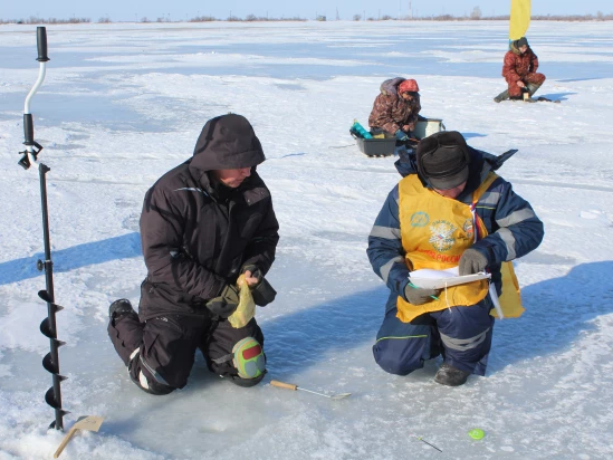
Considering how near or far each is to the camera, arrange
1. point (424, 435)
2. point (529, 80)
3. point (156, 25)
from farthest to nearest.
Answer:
point (156, 25), point (529, 80), point (424, 435)

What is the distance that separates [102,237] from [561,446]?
3.19m

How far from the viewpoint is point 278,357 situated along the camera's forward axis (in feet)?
10.6

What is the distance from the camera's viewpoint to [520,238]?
296 cm

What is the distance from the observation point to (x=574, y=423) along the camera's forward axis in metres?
2.69

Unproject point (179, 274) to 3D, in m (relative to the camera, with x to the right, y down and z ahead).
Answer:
(-0.51, 0.18, 2.88)

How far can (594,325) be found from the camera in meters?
3.57

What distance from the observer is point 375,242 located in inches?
122

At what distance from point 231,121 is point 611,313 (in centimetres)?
223

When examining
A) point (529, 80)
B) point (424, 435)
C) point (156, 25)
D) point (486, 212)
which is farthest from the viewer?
point (156, 25)

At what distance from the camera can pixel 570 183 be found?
6558 millimetres

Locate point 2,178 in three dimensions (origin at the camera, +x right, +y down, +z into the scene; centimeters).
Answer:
(-260, -44, 622)

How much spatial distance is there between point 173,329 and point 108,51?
23946 millimetres

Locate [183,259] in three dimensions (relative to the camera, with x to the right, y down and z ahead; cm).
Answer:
(-49, 12, 290)

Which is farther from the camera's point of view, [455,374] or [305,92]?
[305,92]

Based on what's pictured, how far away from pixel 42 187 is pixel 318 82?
13.2 metres

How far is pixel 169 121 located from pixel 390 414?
769 centimetres

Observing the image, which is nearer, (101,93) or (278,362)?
(278,362)

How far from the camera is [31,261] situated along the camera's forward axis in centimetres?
422

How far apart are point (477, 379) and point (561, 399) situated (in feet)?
1.14

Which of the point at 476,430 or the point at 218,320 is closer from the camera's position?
the point at 476,430

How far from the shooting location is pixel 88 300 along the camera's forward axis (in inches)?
147

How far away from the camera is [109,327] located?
314cm
